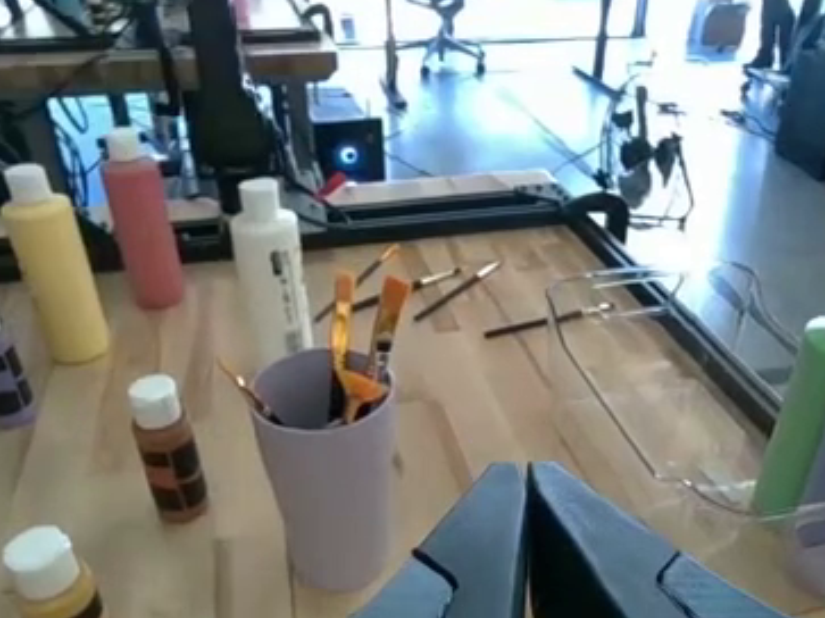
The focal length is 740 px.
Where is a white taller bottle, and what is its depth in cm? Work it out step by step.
Pixel: (262, 228)
Edge pixels: (238, 276), (301, 267)
Size in the image = sqrt((301 - 238)**2 + (276 - 267)**2) = 64 px
Actual size ~ 4.7 cm
Distance = focal length * actual size / size in the image = 740 * 4.7 / 64 = 54.3 cm
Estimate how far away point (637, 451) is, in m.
0.546
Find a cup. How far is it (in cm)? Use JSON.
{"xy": [328, 462], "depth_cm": 37.8}
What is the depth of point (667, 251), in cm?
268.3
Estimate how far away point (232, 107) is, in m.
0.702
